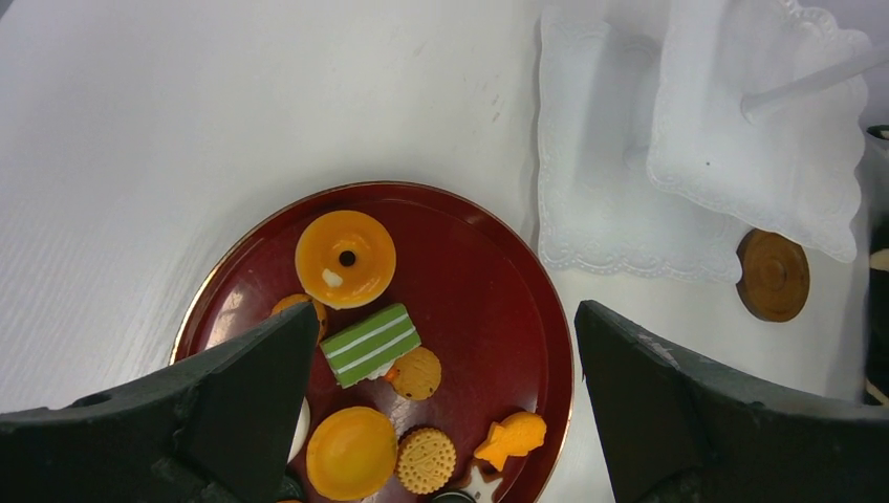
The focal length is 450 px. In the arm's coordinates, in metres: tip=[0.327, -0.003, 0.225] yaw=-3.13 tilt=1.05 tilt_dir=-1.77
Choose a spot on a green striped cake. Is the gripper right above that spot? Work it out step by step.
Green striped cake: at (362, 350)
Spot straight below the gripper: (355, 313)
Error right in the image: about 0.002 m
Error up in the image: about -0.026 m
Image right, in the arm's axes = (cos(yaw), sin(yaw)) = (cos(-3.13), sin(-3.13)) = (-1.000, -0.012)
Image up, in the arm's axes = (-sin(yaw), cos(yaw)) = (0.012, -1.000)
Move = error right * image right + error up * image up = 0.002 * (-1.000, -0.012) + (-0.026) * (0.012, -1.000) = (-0.002, 0.026) m
Goal = tip + move = (0.327, -0.003) + (-0.002, 0.026) = (0.325, 0.023) m
Distance to move = sqrt((-0.002)^2 + 0.026^2) = 0.026 m
Lined up (within 0.02 m)? 0.026 >= 0.02, so no
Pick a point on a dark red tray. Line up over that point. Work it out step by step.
Dark red tray: at (471, 283)
Spot straight below the gripper: (355, 313)
Error right in the image: about 0.096 m
Error up in the image: about 0.024 m
Image right, in the arm's axes = (cos(yaw), sin(yaw)) = (cos(-3.13), sin(-3.13)) = (-1.000, -0.012)
Image up, in the arm's axes = (-sin(yaw), cos(yaw)) = (0.012, -1.000)
Move = error right * image right + error up * image up = 0.096 * (-1.000, -0.012) + 0.024 * (0.012, -1.000) = (-0.096, -0.025) m
Goal = tip + move = (0.327, -0.003) + (-0.096, -0.025) = (0.231, -0.028) m
Distance to move = sqrt((-0.096)^2 + (-0.025)^2) = 0.099 m
Lined up before moving (within 0.02 m)? 0.099 >= 0.02, so no
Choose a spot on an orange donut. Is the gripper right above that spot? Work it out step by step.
Orange donut: at (344, 246)
Spot straight below the gripper: (355, 313)
Error right in the image: about -0.012 m
Error up in the image: about 0.047 m
Image right, in the arm's axes = (cos(yaw), sin(yaw)) = (cos(-3.13), sin(-3.13)) = (-1.000, -0.012)
Image up, in the arm's axes = (-sin(yaw), cos(yaw)) = (0.012, -1.000)
Move = error right * image right + error up * image up = -0.012 * (-1.000, -0.012) + 0.047 * (0.012, -1.000) = (0.013, -0.047) m
Goal = tip + move = (0.327, -0.003) + (0.013, -0.047) = (0.340, -0.050) m
Distance to move = sqrt(0.013^2 + (-0.047)^2) = 0.049 m
Lined up (within 0.02 m)? 0.049 >= 0.02, so no
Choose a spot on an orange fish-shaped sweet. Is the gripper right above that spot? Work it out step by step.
Orange fish-shaped sweet: at (517, 435)
Spot straight below the gripper: (355, 313)
Error right in the image: about 0.130 m
Error up in the image: about -0.101 m
Image right, in the arm's axes = (cos(yaw), sin(yaw)) = (cos(-3.13), sin(-3.13)) = (-1.000, -0.012)
Image up, in the arm's axes = (-sin(yaw), cos(yaw)) = (0.012, -1.000)
Move = error right * image right + error up * image up = 0.130 * (-1.000, -0.012) + (-0.101) * (0.012, -1.000) = (-0.131, 0.099) m
Goal = tip + move = (0.327, -0.003) + (-0.131, 0.099) = (0.196, 0.096) m
Distance to move = sqrt((-0.131)^2 + 0.099^2) = 0.164 m
Lined up (within 0.02 m)? 0.164 >= 0.02, so no
